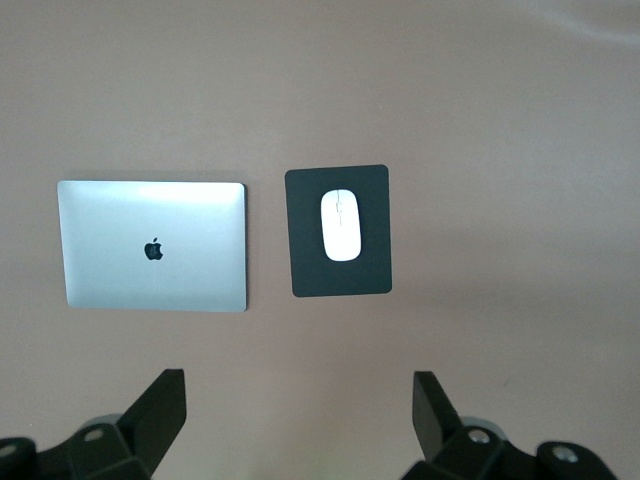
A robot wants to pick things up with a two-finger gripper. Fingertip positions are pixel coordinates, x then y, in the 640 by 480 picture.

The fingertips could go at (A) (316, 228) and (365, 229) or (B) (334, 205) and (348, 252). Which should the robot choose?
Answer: A

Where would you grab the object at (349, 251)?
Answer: [[316, 226], [363, 222]]

